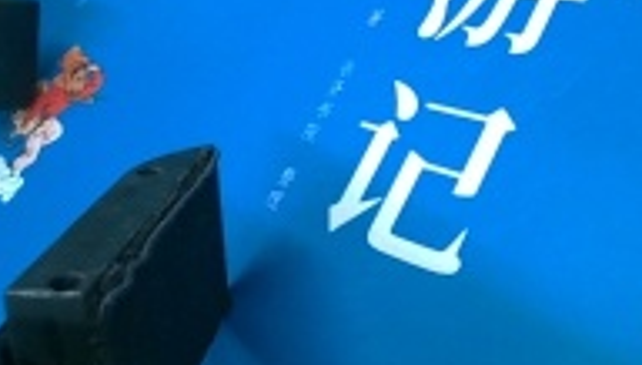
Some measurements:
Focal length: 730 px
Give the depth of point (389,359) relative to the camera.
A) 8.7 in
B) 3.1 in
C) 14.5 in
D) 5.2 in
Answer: B
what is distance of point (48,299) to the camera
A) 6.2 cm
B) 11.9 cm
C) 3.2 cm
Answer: A
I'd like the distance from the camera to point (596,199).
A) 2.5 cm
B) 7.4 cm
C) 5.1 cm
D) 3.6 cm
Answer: B
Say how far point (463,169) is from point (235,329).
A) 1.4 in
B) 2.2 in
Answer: A
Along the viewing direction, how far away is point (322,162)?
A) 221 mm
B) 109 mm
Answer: B
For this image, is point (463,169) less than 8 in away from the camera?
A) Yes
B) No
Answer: A
